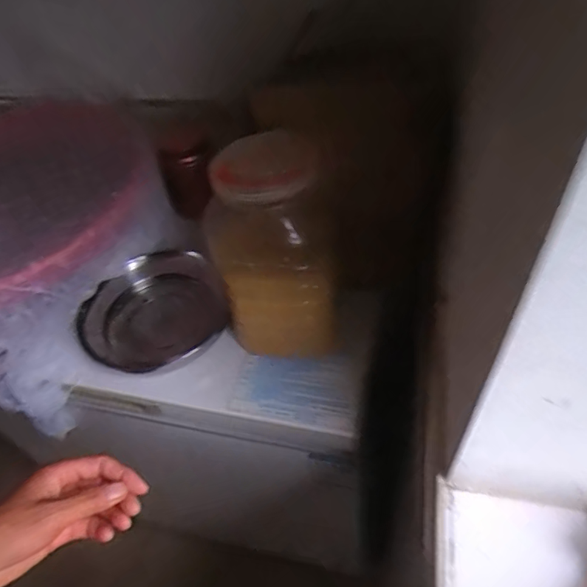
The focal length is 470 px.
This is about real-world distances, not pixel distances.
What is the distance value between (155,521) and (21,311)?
73.5 centimetres

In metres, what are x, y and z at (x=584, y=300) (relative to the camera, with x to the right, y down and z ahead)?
(0.140, 0.003, 0.229)

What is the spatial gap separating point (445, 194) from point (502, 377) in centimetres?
44.3

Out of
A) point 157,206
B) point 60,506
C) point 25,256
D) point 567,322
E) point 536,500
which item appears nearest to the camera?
point 567,322

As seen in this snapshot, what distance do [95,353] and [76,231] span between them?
212 millimetres

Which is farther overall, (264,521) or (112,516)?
(264,521)

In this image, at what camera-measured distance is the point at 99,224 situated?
64.2 cm

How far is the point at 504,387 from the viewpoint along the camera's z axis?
11.54 inches

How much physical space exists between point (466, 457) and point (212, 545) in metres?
0.973

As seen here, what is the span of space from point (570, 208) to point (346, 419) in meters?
0.462

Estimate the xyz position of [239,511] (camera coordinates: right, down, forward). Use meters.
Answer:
(-0.128, 0.520, 1.129)

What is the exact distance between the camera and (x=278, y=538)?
3.681ft

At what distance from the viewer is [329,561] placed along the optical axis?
3.594ft

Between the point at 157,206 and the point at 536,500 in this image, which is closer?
the point at 536,500

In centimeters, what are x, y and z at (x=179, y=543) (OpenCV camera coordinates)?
(-27.7, 60.8, 115.4)

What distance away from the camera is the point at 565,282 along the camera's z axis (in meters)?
0.222

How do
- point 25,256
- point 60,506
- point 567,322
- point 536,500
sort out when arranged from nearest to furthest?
point 567,322
point 60,506
point 536,500
point 25,256

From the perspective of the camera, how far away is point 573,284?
222 millimetres

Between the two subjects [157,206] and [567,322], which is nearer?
[567,322]

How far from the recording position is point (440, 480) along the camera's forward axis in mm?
420

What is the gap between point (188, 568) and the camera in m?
1.148

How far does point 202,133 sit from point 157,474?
74.9 cm

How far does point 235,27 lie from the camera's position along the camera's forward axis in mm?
1130
